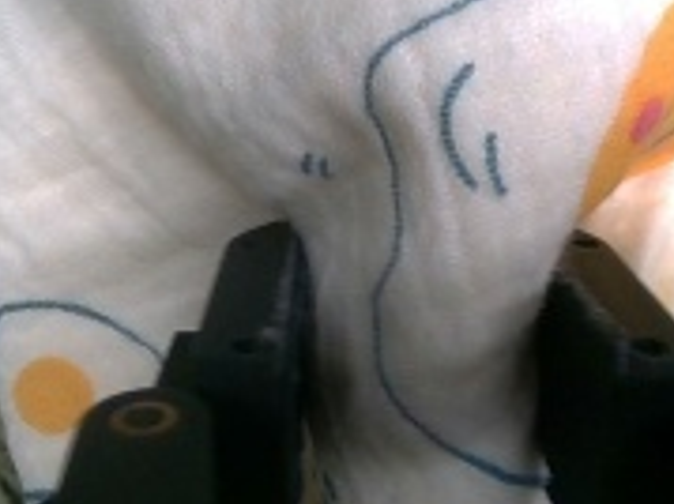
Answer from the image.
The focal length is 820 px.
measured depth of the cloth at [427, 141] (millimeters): 80
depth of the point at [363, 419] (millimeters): 93
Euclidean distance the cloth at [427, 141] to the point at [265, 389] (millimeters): 28
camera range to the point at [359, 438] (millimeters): 94
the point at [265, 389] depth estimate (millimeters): 73
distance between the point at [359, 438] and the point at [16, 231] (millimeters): 46
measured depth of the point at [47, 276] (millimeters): 97
